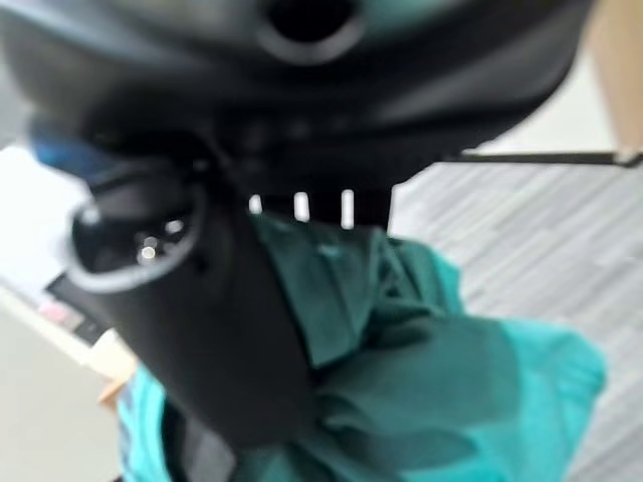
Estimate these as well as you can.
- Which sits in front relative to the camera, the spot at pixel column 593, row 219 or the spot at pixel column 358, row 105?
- The spot at pixel column 358, row 105.
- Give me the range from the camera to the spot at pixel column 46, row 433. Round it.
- 1.33 metres.
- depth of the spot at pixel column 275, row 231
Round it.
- 0.07 metres.
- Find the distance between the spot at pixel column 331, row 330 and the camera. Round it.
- 0.07 metres.
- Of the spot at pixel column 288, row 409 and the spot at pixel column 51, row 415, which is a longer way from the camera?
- The spot at pixel column 51, row 415.
